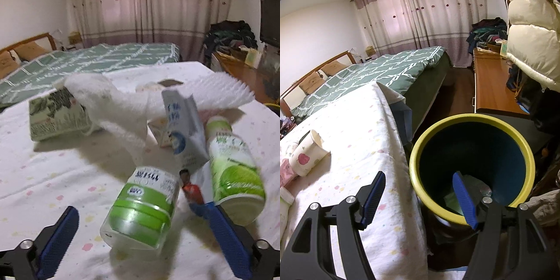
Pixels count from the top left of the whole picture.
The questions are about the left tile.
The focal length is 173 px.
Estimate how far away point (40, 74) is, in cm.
133.9
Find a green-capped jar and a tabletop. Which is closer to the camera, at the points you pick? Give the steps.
Green-capped jar: at (143, 208), depth ~ 12.2 cm
Tabletop: at (45, 180), depth ~ 20.4 cm
Compare the depths: 12.2 < 20.4
Answer: green-capped jar
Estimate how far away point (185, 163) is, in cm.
14.6
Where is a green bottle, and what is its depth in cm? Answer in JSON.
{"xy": [233, 171], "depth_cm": 13.3}
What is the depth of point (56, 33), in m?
2.202
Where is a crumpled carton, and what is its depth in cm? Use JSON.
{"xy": [186, 129], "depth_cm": 14.5}
